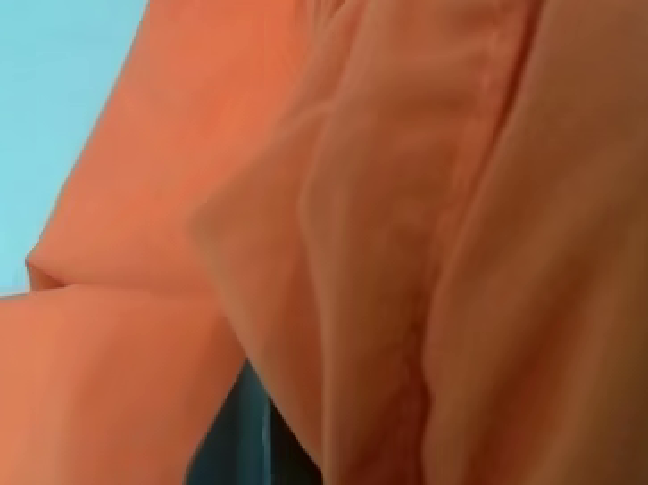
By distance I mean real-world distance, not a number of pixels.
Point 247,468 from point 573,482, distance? Looks like 1.3 inches.
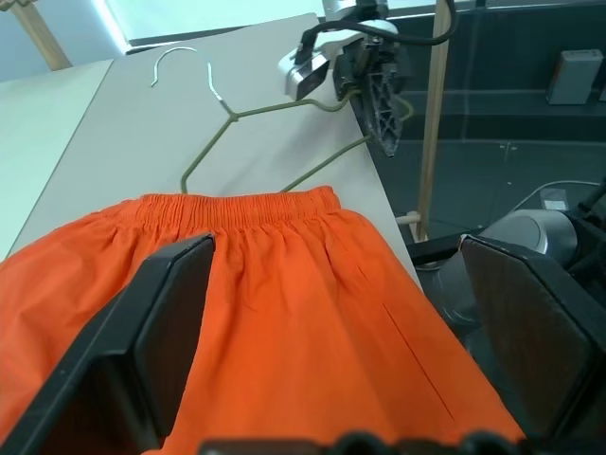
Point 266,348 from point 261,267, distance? Looks like 2.6 inches.
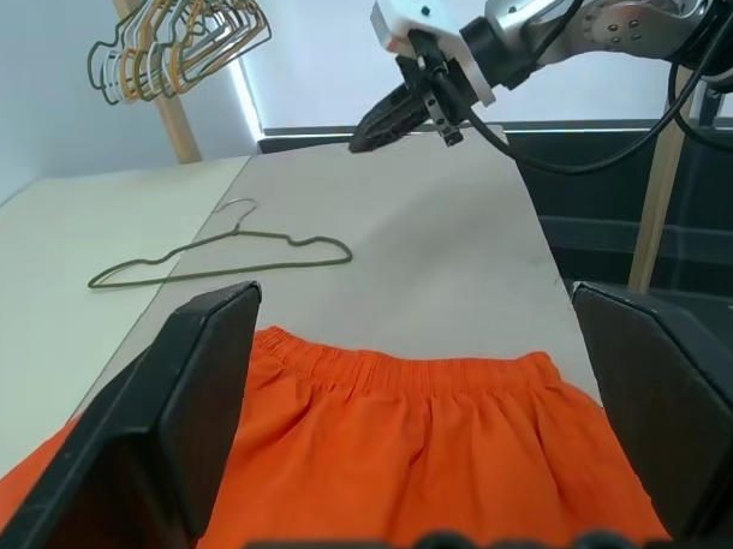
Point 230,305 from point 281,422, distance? Looks like 9.2 inches.
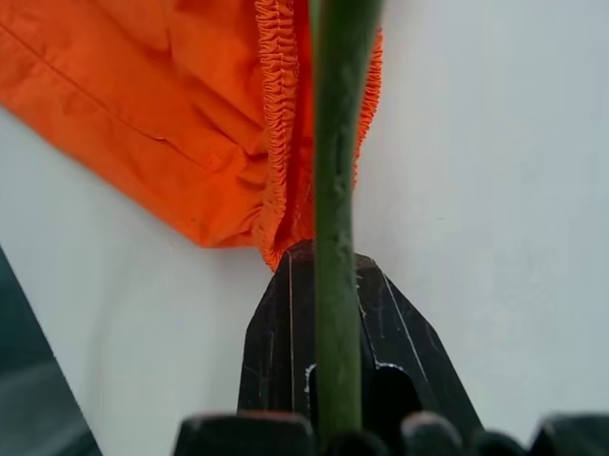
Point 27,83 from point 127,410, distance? Looks like 6.4 inches.
